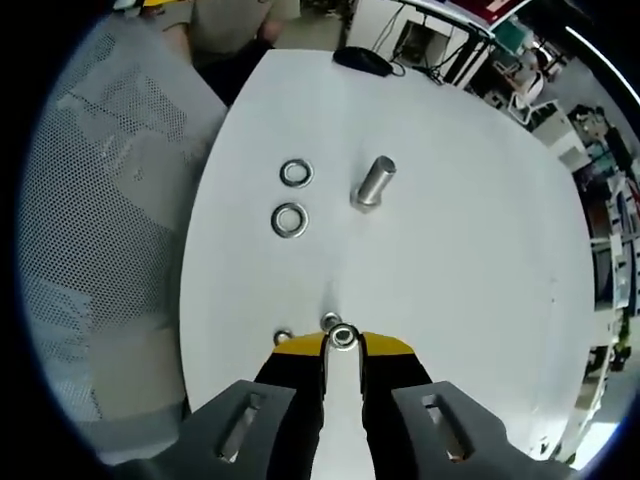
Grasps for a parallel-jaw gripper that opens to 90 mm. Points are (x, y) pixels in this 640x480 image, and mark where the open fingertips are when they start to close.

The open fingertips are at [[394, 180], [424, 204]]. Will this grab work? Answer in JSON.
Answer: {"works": false, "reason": "finger_hits_object"}

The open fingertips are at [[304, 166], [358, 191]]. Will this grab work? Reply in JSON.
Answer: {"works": false, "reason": "finger_hits_object"}

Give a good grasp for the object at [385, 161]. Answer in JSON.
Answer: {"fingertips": [[345, 168], [402, 199]]}

